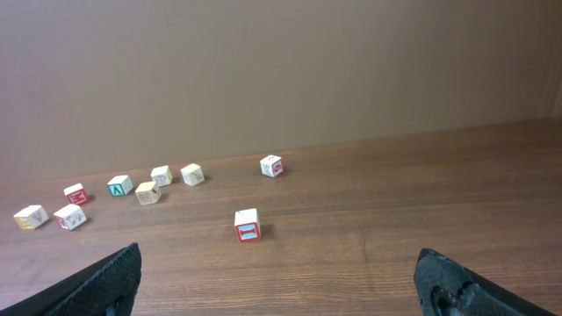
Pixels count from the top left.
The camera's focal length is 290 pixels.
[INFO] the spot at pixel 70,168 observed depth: 68.1 cm
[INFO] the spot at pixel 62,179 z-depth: 67.5 cm
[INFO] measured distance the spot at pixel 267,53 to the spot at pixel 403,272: 44.1 cm
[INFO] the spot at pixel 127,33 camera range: 54.5 cm
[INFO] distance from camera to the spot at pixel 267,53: 55.5 cm
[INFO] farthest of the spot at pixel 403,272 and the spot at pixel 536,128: the spot at pixel 536,128
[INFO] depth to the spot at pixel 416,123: 60.9 cm
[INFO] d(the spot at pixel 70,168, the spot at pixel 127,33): 36.6 cm
